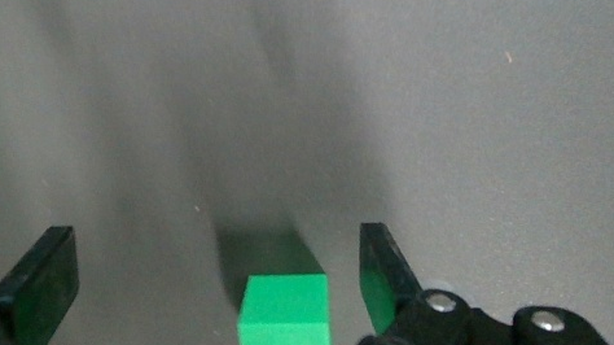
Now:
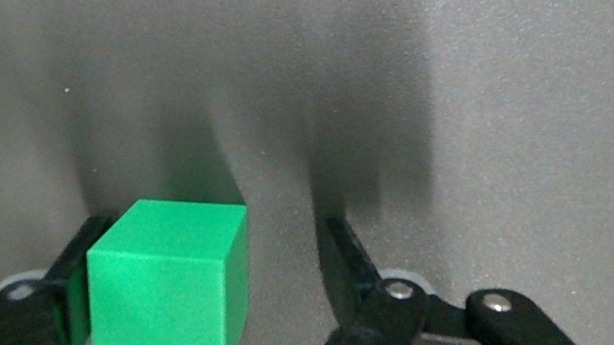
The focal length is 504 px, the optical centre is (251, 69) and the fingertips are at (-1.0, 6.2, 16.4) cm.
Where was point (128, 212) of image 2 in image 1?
[248, 287]
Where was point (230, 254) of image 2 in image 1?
[328, 317]
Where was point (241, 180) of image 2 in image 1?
[318, 252]
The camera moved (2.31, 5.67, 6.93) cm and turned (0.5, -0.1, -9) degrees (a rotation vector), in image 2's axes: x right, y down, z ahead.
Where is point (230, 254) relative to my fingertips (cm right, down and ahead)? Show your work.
Same point in image 1: (328, 317)
Lens distortion: small
Without the rotation = (328, 317) rotated by (-0.5, 0.1, 9) degrees = (289, 332)
Shift in y = 332 - 254 = 78 px
Pixels from centre = 332 - 69 = 263 px
Depth = (focal length * move down - pixels from centre * move ahead) / shift = (504 * 5.67 - 263 * 6.93) / 78 = (2857.68 - 1822.59) / 78 = 1035.09 / 78 = 13.3 cm
Right of the camera = (x - centre x) * depth / focal length = (230 - 251) * 13.3 / 504 = -0.6 cm
Down from the camera = (y - centre y) * depth / focal length = (254 - 69) * 13.3 / 504 = 4.9 cm
Offset = (right, down, depth) - fingertips = (-0.6, 4.9, 13.3) - (-1.0, 6.2, 16.4) = (0.4, -1.3, -3.1) cm
If I closed now, would that point be between the fingertips? maybe
